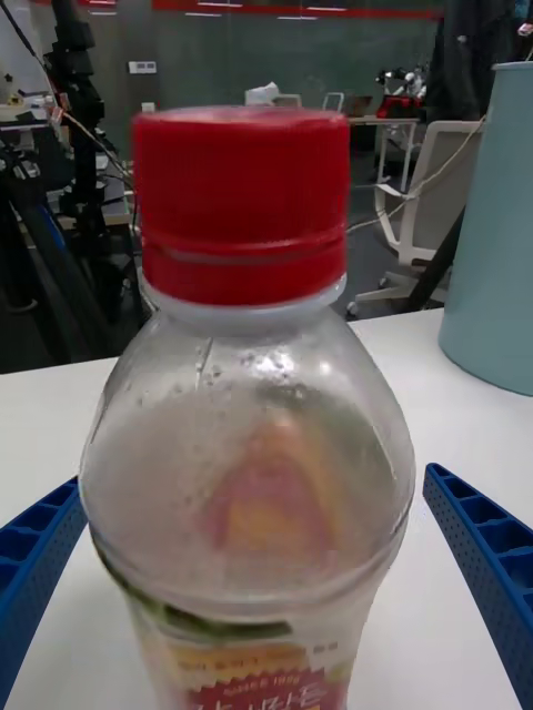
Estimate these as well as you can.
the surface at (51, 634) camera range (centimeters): 19.1
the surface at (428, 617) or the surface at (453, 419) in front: surface at (428, 617)
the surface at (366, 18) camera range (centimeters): 606.5
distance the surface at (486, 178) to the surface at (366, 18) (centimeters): 750.0
